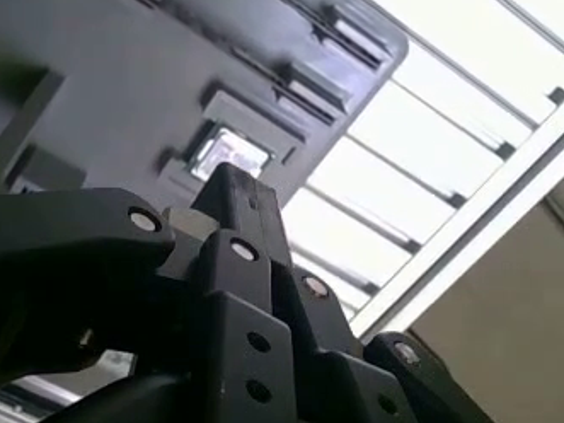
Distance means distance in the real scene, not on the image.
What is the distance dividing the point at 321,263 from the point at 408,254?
0.054m

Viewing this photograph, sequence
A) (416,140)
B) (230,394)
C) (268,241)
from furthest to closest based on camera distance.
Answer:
(416,140) → (268,241) → (230,394)

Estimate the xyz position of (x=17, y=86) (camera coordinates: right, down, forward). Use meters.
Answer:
(-0.140, -0.067, 0.347)

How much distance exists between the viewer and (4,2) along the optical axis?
32.4cm

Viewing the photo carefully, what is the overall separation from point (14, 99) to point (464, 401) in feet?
1.017

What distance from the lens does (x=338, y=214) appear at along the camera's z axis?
412 mm

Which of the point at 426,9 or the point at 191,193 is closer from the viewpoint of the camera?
the point at 426,9

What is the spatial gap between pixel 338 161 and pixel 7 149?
0.628ft

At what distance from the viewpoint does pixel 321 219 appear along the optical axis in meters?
0.413

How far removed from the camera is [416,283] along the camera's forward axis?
444 mm

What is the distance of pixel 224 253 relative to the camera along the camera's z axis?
0.374ft

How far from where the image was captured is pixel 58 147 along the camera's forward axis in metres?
0.366

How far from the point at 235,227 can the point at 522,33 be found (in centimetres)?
28.4

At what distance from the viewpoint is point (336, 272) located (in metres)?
0.434

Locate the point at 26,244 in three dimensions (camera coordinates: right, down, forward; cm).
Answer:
(-3.5, 0.5, 8.8)

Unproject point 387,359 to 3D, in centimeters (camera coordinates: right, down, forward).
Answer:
(1.7, 2.4, 11.3)

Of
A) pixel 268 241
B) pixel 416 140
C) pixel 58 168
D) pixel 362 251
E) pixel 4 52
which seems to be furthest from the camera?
pixel 362 251

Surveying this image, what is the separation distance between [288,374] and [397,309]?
1.220 ft

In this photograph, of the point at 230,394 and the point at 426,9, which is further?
the point at 426,9

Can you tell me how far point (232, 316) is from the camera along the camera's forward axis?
0.094 meters

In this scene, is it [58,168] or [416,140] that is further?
[416,140]

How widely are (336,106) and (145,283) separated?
270 mm

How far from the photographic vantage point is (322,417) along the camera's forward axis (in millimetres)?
95
